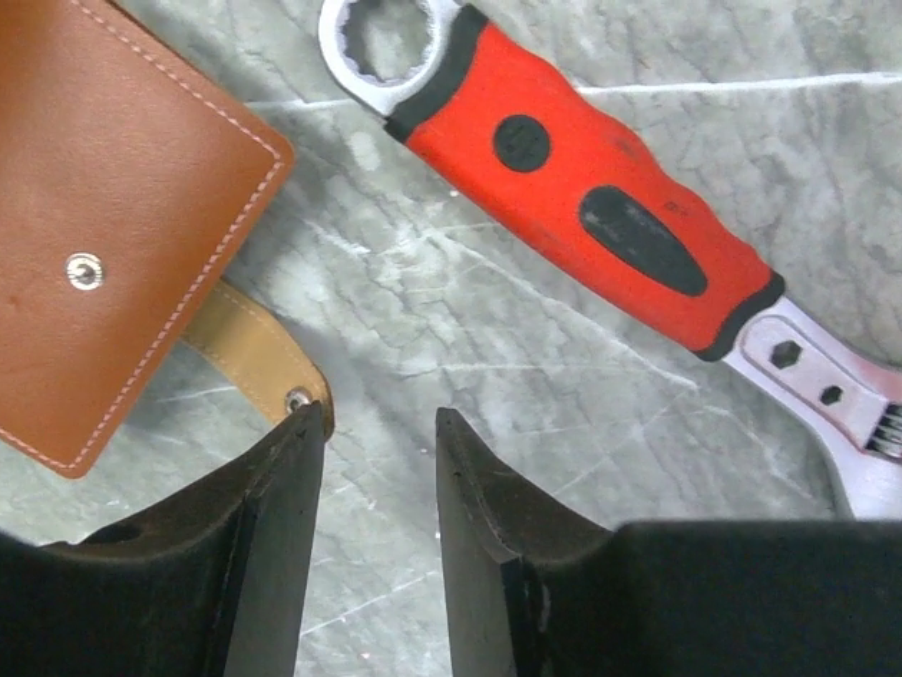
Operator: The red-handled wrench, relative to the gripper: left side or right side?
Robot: right
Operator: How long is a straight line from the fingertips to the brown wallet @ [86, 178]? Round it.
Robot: 9 centimetres
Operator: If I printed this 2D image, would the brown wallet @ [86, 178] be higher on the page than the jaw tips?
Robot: yes
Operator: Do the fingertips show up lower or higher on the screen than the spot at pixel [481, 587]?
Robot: higher
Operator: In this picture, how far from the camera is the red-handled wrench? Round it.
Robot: 14 centimetres
